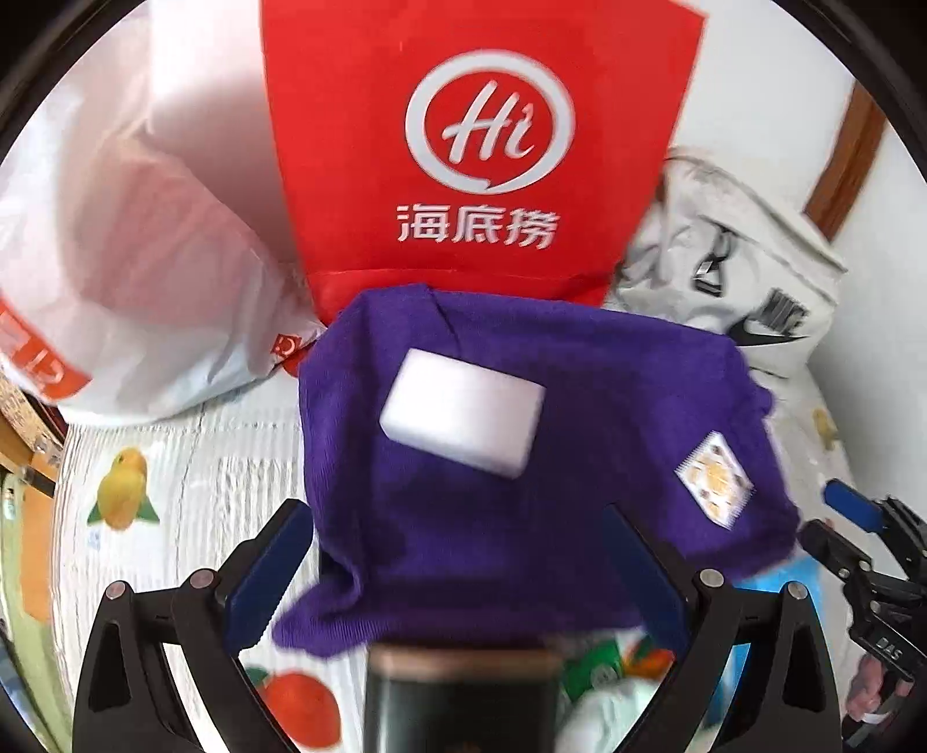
- length estimate for the white foam block at pixel <468, 414> (millimetres): 81
- the red paper bag at pixel <474, 145> or the purple towel at pixel <435, 547> farther away: purple towel
- the white foam block at pixel <468, 414> range from camera (millimetres): 188
- the white foam block at pixel <468, 414> est. width (millimetres): 54
- the white Miniso bag at pixel <719, 255> distance from viewpoint (millimetres): 225
